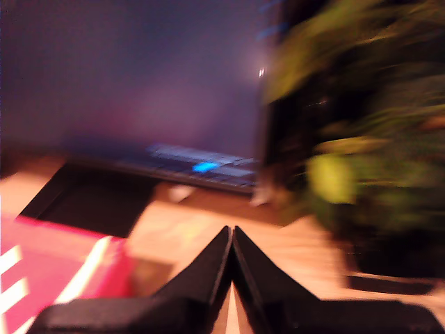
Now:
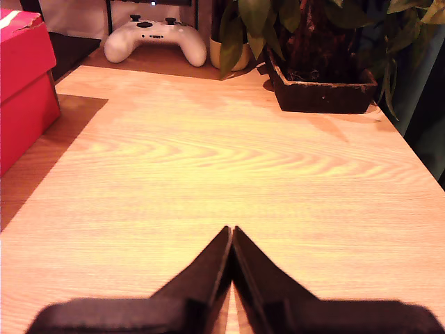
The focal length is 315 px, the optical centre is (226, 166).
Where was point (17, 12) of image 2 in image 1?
[103, 242]
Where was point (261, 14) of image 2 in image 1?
[329, 218]
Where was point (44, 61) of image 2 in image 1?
[125, 275]
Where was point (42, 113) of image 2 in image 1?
hidden
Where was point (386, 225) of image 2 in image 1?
out of view
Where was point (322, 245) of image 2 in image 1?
out of view
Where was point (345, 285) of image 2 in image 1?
out of view
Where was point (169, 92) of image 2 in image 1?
hidden
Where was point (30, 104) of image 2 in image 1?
hidden
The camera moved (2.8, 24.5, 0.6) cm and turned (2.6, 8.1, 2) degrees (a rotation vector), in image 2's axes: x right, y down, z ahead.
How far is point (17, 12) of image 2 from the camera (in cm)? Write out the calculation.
In image 1: (103, 242)
Lens distortion: small
With the camera's turn undone = (103, 242) rotated by (-2.6, -8.1, -2) degrees = (50, 269)
Shift in y = 269 − 12 = 257 px
Pixels from centre = 269 − 166 = 103 px
Depth = (focal length × move down − pixels from centre × move ahead) / shift = (315 × 24.5 − 103 × 0.6) / 257 = (7717.5 − 61.8) / 257 = 7655.7 / 257 = 29.8 cm
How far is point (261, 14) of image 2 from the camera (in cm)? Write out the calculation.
In image 1: (329, 218)
Lens distortion: small
With the camera's turn undone = (329, 218) rotated by (-2.6, -8.1, -2) degrees = (284, 228)
Shift in y = 228 − 14 = 214 px
Pixels from centre = 228 − 166 = 62 px
Depth = (focal length × move down − pixels from centre × move ahead) / shift = (315 × 24.5 − 62 × 0.6) / 214 = (7717.5 − 37.2) / 214 = 7680.3 / 214 = 35.9 cm
